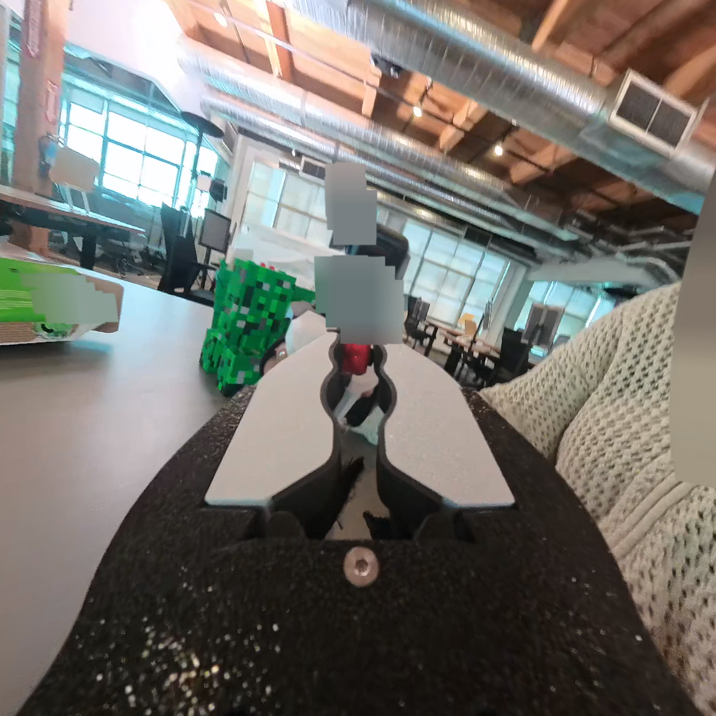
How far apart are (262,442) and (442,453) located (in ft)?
0.147

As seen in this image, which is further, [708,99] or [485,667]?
[708,99]

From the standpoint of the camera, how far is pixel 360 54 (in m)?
3.307

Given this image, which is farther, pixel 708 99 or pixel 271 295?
pixel 708 99

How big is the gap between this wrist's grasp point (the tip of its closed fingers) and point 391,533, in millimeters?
159

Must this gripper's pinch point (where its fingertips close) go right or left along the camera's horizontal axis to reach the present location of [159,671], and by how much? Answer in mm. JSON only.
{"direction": "left", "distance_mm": 26}

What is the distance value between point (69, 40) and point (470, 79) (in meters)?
4.350

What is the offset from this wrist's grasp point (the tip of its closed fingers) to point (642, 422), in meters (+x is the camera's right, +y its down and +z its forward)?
(0.248, 0.066, 0.119)

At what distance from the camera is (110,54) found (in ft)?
11.051

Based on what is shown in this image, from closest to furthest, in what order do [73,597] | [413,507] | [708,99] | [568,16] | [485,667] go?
[485,667] < [413,507] < [73,597] < [568,16] < [708,99]

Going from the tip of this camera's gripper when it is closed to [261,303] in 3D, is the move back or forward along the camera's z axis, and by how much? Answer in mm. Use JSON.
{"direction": "forward", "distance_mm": 208}

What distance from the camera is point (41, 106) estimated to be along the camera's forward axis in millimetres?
2409

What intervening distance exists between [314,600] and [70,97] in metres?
7.088

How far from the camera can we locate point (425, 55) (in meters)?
2.222

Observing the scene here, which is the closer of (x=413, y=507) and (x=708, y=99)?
(x=413, y=507)

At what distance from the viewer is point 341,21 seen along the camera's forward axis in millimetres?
2141

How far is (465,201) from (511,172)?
72.8 cm

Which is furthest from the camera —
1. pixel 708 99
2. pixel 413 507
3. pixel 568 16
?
pixel 708 99

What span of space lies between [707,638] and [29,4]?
173.54 inches

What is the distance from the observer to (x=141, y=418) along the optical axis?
0.249m

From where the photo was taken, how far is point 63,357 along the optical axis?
300mm

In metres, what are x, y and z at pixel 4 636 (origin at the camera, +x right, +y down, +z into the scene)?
(-0.127, 0.100, 0.108)

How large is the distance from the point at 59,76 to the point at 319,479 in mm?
4191

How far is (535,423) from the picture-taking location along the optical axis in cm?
36.5

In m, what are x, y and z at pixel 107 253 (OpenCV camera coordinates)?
(-3.298, -1.383, 3.957)

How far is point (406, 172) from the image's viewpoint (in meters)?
4.818

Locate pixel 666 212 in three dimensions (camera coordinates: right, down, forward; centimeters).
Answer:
(410.0, -193.2, 398.6)
